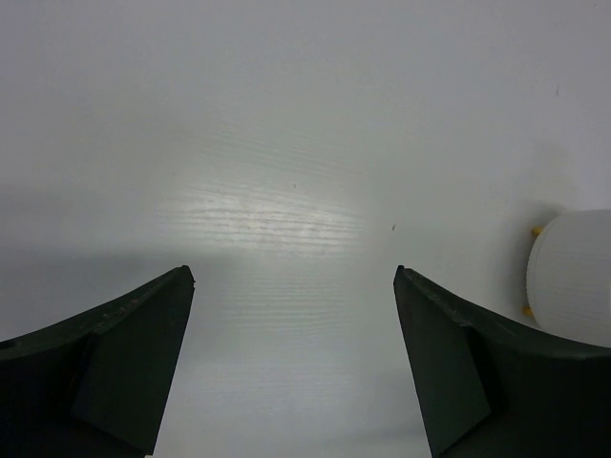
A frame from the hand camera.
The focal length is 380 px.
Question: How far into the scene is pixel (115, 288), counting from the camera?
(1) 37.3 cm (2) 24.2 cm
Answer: (2)

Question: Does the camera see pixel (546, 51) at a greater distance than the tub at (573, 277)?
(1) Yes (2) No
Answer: (1)

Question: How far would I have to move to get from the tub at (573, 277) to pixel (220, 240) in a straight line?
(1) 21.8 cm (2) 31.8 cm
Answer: (2)

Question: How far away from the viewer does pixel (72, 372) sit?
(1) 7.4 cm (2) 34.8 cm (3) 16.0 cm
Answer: (1)

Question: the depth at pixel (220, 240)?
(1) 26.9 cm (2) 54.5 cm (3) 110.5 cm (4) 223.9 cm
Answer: (1)

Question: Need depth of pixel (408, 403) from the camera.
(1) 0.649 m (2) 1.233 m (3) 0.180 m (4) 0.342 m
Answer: (4)

